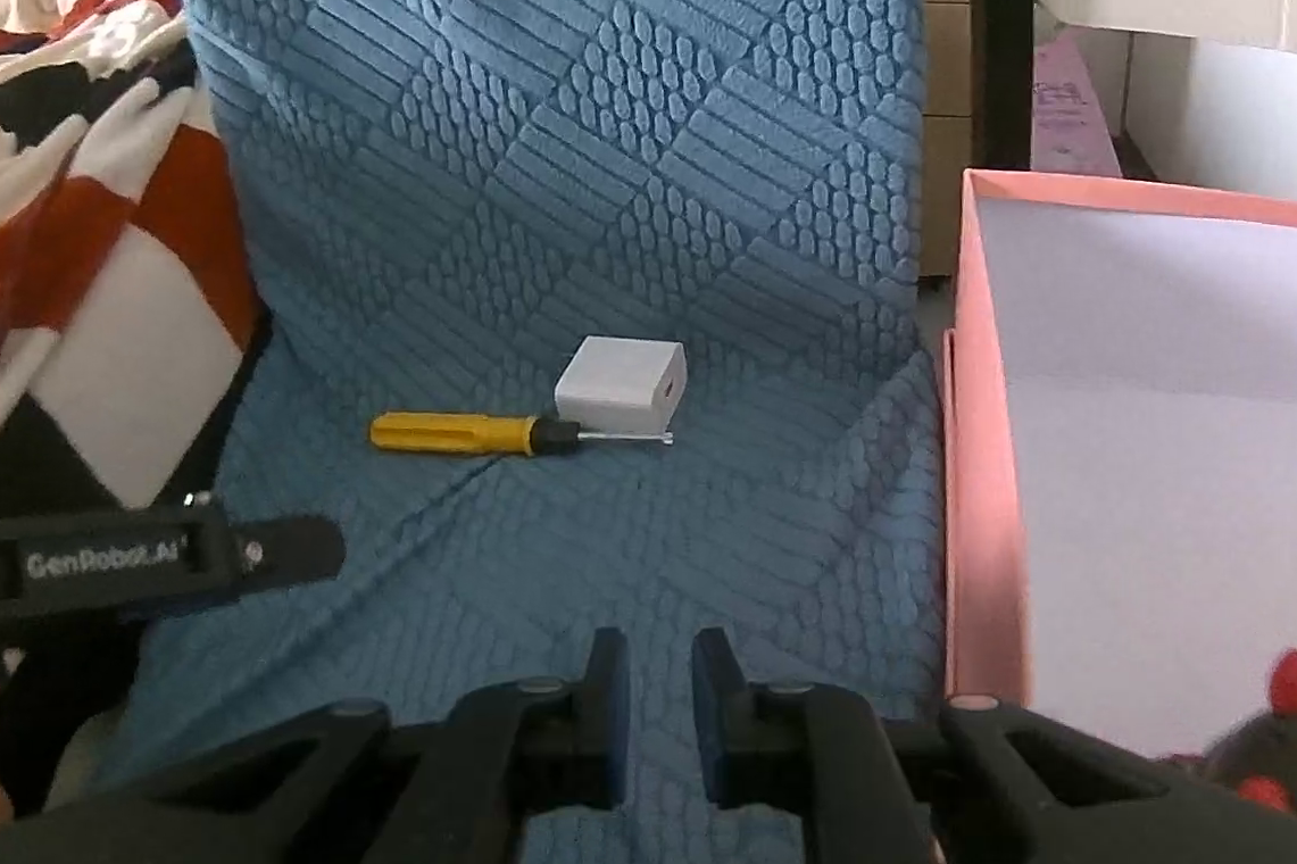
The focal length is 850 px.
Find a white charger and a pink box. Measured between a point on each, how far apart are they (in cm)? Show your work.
White charger: pixel (615, 382), depth ≈ 39.0 cm
Pink box: pixel (1240, 429), depth ≈ 33.2 cm
Offset in the image plane ≈ 29.7 cm
Depth offset = 39.0 − 33.2 = 5.8 cm
Total distance = √(offset in the image plane² + depth offset²) = √(29.7² + 5.8²) = 30.3 cm
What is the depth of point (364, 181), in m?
0.39
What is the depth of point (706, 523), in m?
0.35
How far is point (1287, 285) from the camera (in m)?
0.30
